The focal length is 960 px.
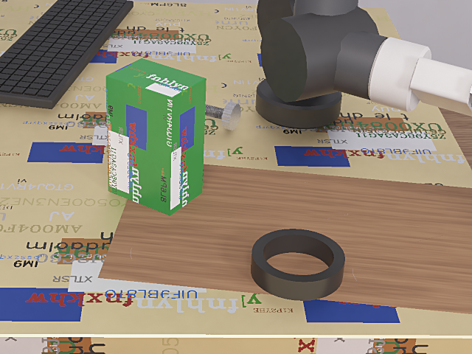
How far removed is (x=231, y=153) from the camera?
1263 millimetres

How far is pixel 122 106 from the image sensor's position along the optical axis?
1.092 m

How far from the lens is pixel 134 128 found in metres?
1.095

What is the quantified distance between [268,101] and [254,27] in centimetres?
36.7

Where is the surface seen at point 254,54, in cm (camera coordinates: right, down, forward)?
(3.1, -20.1, 156.2)

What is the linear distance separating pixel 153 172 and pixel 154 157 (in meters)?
0.020

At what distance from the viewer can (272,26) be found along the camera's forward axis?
1.055m

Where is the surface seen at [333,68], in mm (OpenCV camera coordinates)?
(106, -117, 1033)

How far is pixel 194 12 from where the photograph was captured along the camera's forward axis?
1.718 m

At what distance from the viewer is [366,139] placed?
4.319 feet

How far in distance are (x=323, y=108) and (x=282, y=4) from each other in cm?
15.7

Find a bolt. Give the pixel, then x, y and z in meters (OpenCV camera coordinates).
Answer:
(226, 114), at (-0.014, -0.085, 1.300)

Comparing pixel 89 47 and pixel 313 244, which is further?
pixel 89 47

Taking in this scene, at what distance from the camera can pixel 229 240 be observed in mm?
1083

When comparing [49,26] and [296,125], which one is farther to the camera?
[49,26]

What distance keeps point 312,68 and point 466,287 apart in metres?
0.288

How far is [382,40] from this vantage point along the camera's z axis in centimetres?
102.9
